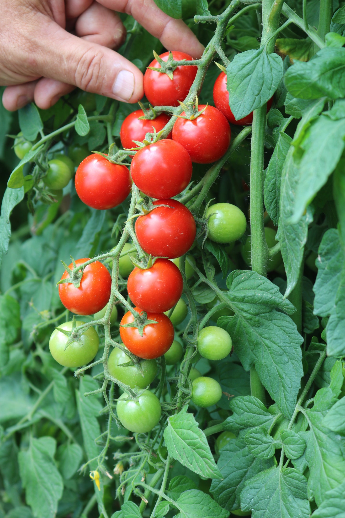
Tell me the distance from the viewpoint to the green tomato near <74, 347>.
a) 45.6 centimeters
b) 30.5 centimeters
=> b)
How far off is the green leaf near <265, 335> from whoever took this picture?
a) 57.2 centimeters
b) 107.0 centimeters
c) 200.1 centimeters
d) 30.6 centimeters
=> d)
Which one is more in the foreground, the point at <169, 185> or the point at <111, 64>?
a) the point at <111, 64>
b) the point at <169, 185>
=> b)
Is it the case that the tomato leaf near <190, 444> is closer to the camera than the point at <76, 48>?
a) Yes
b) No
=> a)
